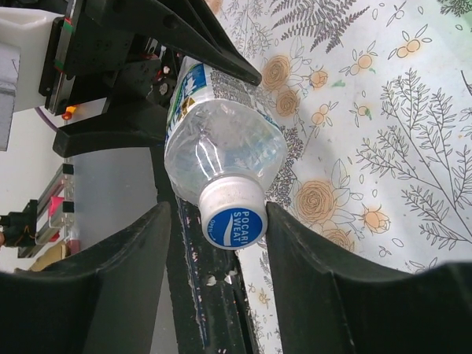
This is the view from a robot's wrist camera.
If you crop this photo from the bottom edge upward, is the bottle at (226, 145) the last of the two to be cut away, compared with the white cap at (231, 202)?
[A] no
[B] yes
[B] yes
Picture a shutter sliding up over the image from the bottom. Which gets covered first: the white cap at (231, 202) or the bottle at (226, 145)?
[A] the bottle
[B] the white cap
[B] the white cap
